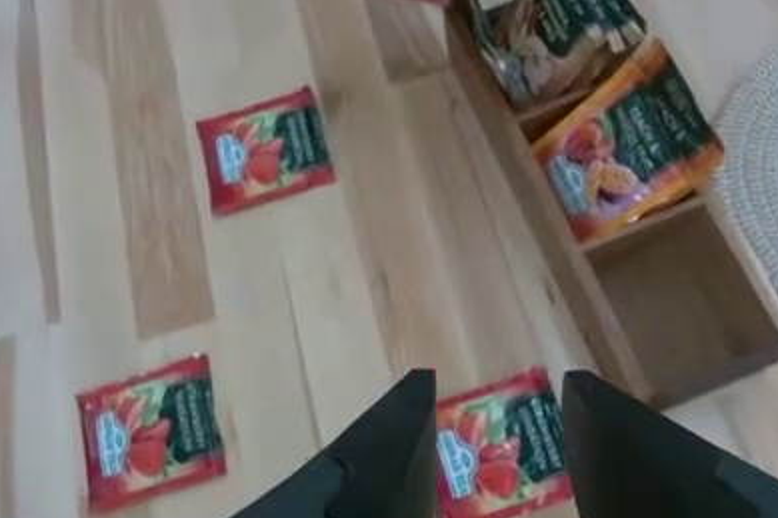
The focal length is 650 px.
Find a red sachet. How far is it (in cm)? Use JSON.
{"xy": [501, 435], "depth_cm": 32.5}
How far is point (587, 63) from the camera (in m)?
0.321
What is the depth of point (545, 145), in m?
0.338
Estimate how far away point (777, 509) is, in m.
0.061
